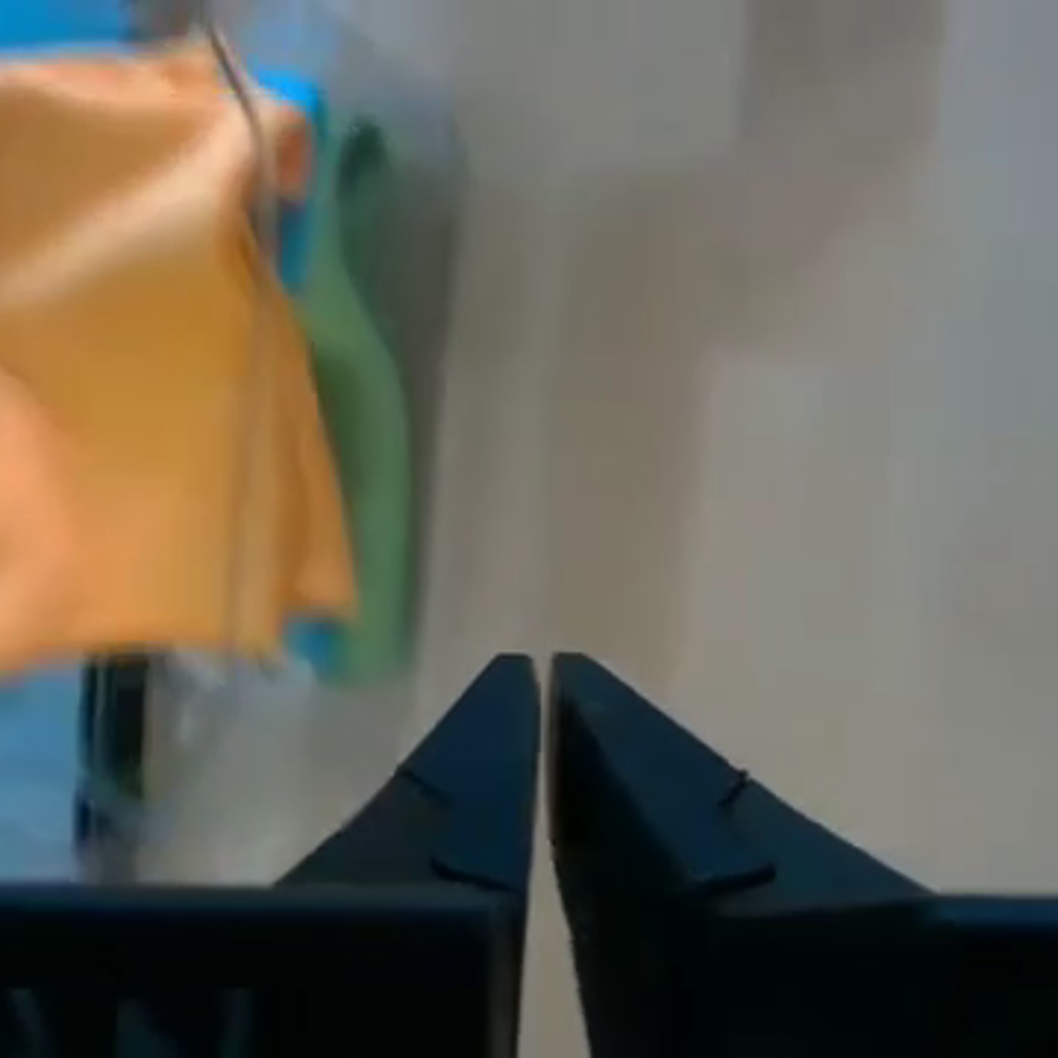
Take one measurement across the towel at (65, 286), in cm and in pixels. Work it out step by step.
Real size ≈ 18.0 cm
Opposite edges: (20, 60), (139, 648)
Size in pixels = √((139 - 20)² + (648 - 60)²) = 600 px
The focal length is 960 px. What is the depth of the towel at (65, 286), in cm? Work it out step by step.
Depth = focal length · real size / size in pixels = 960 · 18.0 / 600 = 28.8 cm
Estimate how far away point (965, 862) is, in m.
0.211
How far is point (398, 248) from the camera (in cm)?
30.6
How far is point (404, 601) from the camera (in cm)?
30.3
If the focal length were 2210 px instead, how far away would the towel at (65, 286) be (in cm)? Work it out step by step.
Depth = focal length · real size / size in pixels = 2210 · 18.0 / 600 = 66.3 cm
